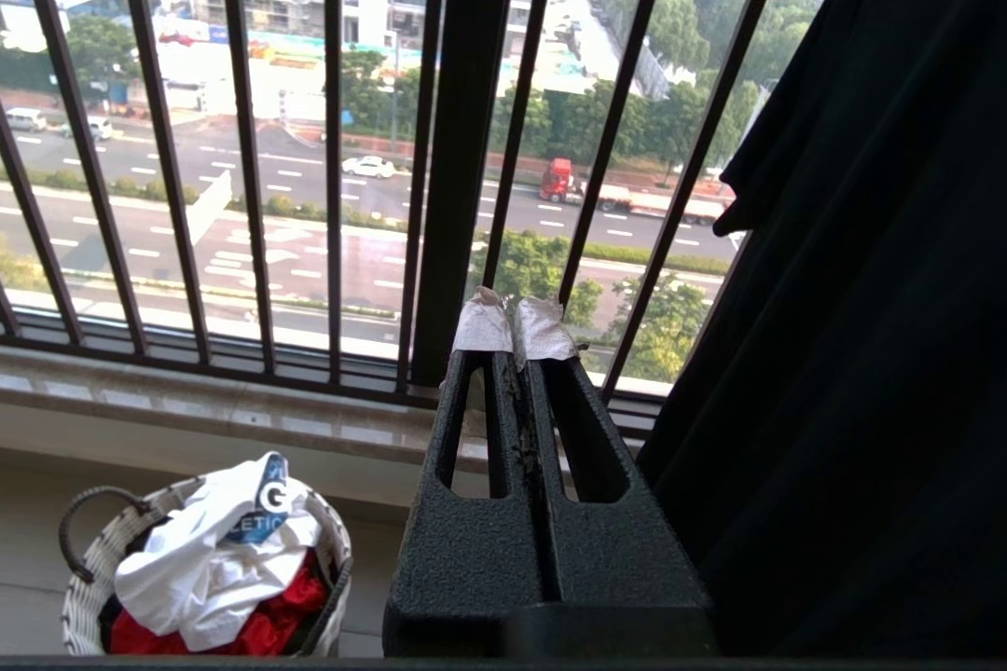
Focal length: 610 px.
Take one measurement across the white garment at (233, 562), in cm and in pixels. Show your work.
Actual size ≈ 17.3 cm
Edge pixels: (181, 510), (269, 597)
Size in the image = sqrt((269 - 181)^2 + (597 - 510)^2) = 124 px
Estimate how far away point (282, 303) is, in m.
1.16
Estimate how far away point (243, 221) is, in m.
1.03
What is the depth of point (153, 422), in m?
1.16
